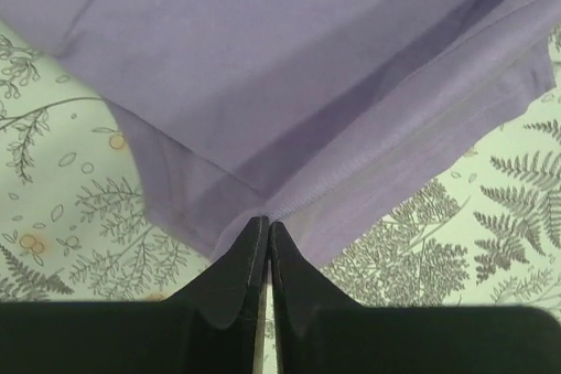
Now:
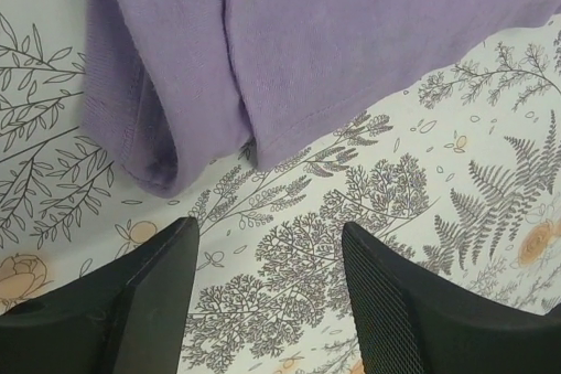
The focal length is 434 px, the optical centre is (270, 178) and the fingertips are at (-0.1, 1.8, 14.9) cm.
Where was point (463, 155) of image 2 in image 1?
[477, 156]
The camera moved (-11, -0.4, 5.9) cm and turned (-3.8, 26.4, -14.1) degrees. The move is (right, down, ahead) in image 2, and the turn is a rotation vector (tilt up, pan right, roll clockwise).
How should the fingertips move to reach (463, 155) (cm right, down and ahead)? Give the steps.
Match in image 1: (477, 156)
Lens distortion: small
With the camera's turn undone = (477, 156) rotated by (3.8, -26.4, 14.1) degrees = (268, 153)
Shift in x = 268 - 463 = -195 px
Pixels from centre = 268 - 270 = -2 px
Depth = (focal length * move right - pixels from centre * move ahead) / shift = (434 * (-11) - (-2) * 5.9) / (-195) = (-4774 - (-11.8)) / (-195) = -4762.2 / (-195) = 24.4 cm
Right of the camera = (x - centre x) * depth / focal length = (463 - 270) * 24.4 / 434 = 10.9 cm
Down from the camera = (y - centre y) * depth / focal length = (155 - 178) * 24.4 / 434 = -1.3 cm
From the fingertips = (right, down, depth) - fingertips = (10.9, -1.3, 24.4) - (-0.1, 1.8, 14.9) = (11.0, -3.1, 9.5) cm
If I closed now, would that point be between the fingertips? no
